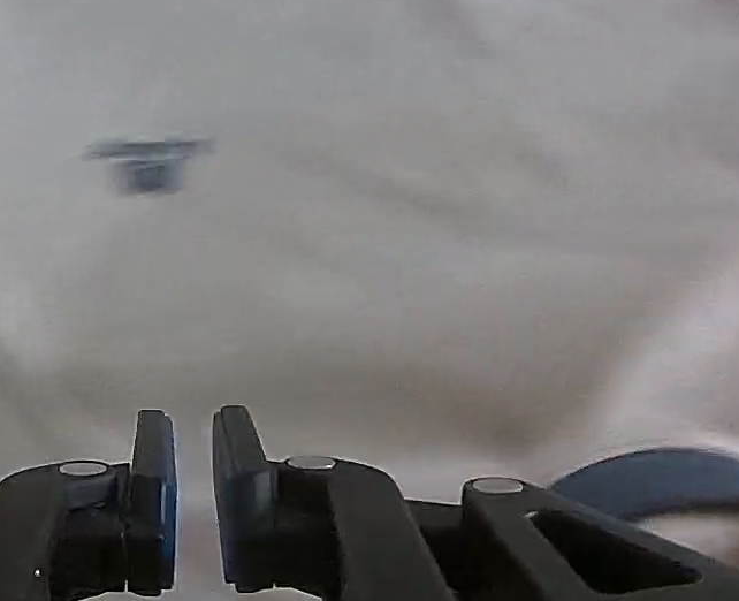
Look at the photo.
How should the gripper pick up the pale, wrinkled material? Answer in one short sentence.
Pinch a raised fold gently between the jaws and lift slowly so it doesn't snag.
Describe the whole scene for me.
A black gripper reaches in from the bottom of a blurry photo, with its two jaws apart and nothing held between them. Behind it is a pale, softly wrinkled surface that looks like cloth, with a small, dark, roughly T-shaped mark or object at the upper left. A dark blue-grey curved band is partly visible at the lower right.
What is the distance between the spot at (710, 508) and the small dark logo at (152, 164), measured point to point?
18.9 centimeters
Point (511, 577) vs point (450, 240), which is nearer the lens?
point (511, 577)
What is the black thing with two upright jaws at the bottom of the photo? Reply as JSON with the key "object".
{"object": "gripper"}
